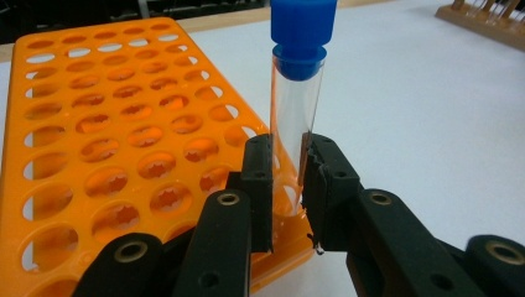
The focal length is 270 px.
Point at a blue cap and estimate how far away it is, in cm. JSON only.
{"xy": [301, 16], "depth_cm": 5.4}
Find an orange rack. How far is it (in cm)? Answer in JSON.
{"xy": [131, 124], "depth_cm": 14.8}
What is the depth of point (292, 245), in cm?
10.5
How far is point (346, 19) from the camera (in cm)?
40.5
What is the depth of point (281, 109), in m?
0.070
